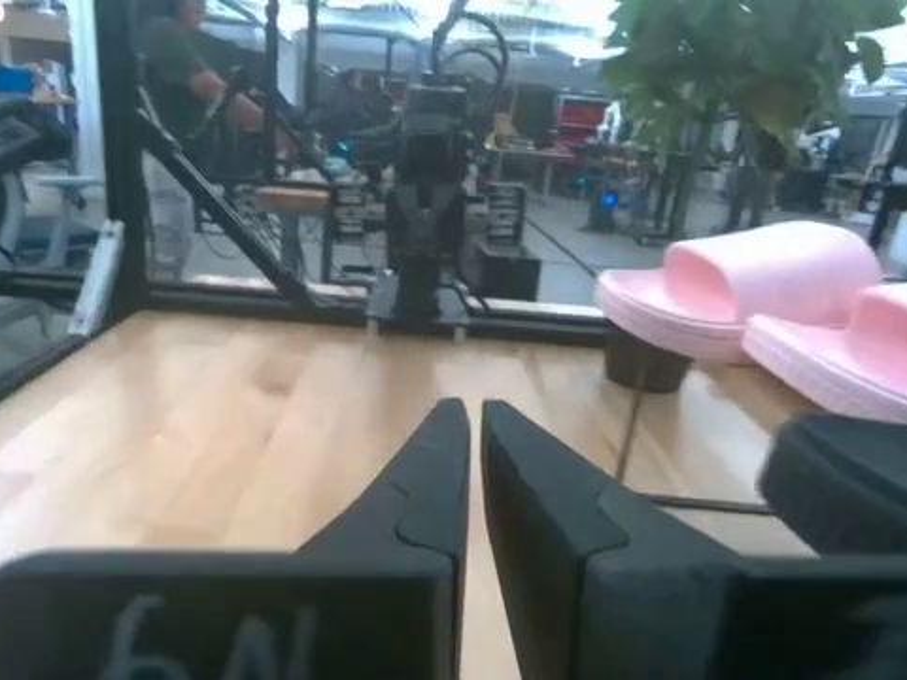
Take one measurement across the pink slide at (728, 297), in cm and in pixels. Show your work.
True size ≈ 12.9 cm
Opposite edges: (611, 319), (879, 270)
Apparent size = √((879 - 611)² + (319 - 270)²) = 272 px
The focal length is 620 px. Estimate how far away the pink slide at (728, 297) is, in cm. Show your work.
Depth = focal length · true size / apparent size = 620 · 12.9 / 272 = 29.4 cm
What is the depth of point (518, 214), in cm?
59.7
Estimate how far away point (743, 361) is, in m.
0.300
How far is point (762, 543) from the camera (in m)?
0.406
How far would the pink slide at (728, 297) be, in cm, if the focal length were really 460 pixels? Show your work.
Depth = focal length · true size / apparent size = 460 · 12.9 / 272 = 21.8 cm
